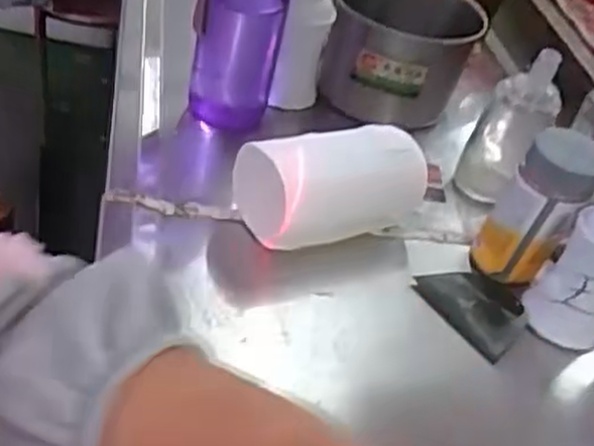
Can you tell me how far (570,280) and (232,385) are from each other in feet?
1.182

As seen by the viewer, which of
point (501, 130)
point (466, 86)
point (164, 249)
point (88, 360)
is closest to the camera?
point (88, 360)

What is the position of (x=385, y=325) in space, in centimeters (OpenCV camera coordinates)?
(6.7, 8.0, 59.0)

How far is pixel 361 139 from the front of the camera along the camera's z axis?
1.964 feet

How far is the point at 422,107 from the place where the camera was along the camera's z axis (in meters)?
0.731

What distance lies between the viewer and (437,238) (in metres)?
0.615

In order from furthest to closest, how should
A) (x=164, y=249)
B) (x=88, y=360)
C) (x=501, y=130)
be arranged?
(x=501, y=130), (x=164, y=249), (x=88, y=360)

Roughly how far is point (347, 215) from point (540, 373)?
0.606 ft

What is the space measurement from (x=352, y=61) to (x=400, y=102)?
0.064 meters

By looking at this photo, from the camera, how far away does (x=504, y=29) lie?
1000 mm

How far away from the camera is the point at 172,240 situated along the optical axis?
0.567 meters

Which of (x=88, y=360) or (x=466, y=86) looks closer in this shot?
(x=88, y=360)

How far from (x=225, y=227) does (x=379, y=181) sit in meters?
0.122

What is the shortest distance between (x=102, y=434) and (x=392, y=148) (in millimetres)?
400

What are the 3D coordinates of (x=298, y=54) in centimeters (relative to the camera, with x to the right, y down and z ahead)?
(-0.2, -14.7, 70.3)

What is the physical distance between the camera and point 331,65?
72.4cm

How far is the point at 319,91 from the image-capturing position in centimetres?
74.6

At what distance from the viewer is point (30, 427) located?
0.736 ft

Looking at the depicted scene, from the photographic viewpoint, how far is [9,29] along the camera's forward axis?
2.062 m

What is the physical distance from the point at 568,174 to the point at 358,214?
0.152 m

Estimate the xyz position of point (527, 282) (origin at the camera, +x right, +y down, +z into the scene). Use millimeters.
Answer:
(172, 47, 601)

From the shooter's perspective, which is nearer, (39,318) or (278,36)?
(39,318)

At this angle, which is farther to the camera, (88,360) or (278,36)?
(278,36)
